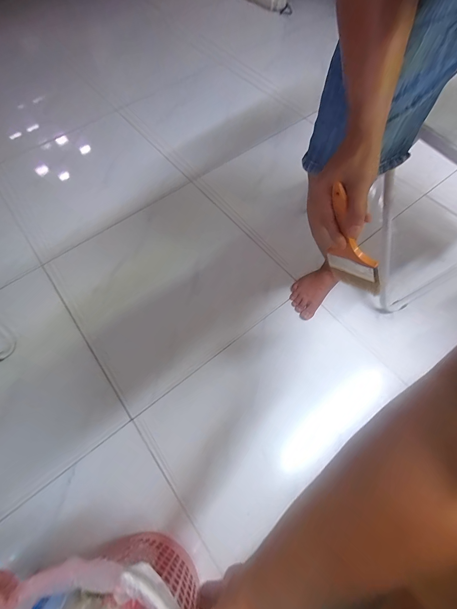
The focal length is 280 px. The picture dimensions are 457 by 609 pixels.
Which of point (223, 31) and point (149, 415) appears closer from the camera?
point (149, 415)

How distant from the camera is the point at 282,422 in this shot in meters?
0.70

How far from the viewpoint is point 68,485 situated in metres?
0.61

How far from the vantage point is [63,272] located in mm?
853

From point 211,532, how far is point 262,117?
1711mm

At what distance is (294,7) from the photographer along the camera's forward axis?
1.41 m

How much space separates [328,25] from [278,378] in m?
1.78

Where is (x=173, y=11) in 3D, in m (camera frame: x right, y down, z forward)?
(-0.326, -1.734, 1.650)

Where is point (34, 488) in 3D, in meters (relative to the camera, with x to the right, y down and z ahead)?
(-0.428, 0.406, 0.614)

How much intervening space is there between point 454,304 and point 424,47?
0.70m

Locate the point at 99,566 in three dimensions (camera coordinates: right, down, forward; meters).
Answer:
(-0.152, 0.310, 0.329)

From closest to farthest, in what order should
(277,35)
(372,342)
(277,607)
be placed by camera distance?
(277,607)
(372,342)
(277,35)

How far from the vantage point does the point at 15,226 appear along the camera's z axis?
1.03 metres

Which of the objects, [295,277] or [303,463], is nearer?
[303,463]

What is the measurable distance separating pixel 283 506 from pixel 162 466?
28.0cm

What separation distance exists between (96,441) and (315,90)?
182.8 centimetres

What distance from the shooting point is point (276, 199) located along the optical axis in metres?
1.02

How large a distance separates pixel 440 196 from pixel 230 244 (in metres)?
0.75

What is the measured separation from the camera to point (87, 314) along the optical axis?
2.600ft

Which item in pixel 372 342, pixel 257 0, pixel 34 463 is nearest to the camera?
pixel 34 463

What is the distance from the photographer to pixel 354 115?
1.127ft

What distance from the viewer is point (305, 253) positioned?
85.9 cm

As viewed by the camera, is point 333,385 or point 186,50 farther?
point 186,50
